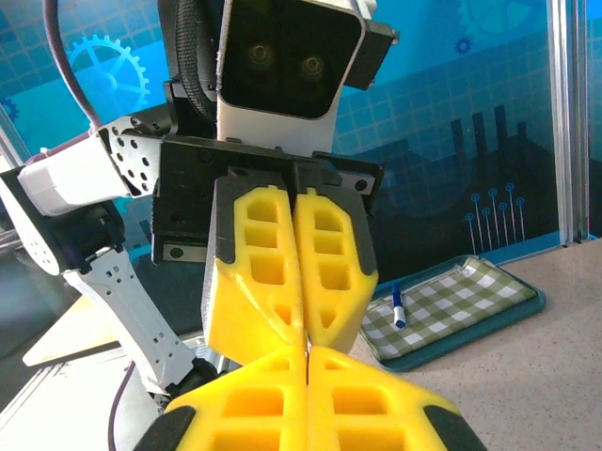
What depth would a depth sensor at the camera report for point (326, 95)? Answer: 140 millimetres.
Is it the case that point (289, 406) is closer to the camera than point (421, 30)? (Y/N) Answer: Y.
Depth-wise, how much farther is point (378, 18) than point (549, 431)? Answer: 206 millimetres.
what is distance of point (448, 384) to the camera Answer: 534 millimetres.
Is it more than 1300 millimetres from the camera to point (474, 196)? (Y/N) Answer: N.
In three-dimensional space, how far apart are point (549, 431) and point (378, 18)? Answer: 665 millimetres.
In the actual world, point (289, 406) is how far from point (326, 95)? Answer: 112 millimetres.
